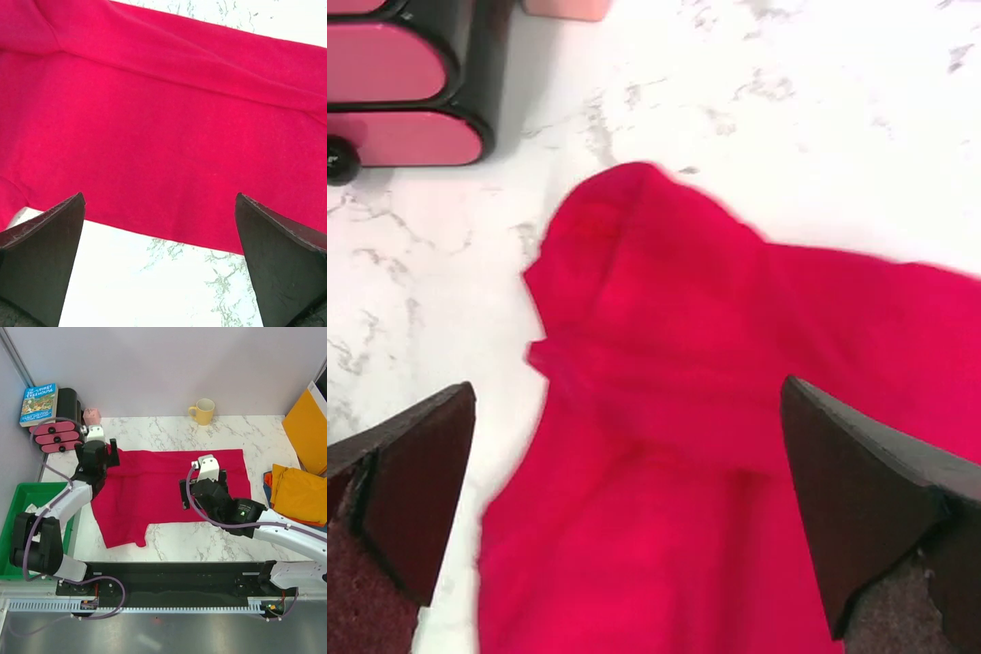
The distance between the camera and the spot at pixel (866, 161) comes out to 35.0 cm.
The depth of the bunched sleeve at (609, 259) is 31.6 cm.
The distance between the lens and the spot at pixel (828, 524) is 11.6 cm.
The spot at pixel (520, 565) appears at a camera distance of 27.7 cm.
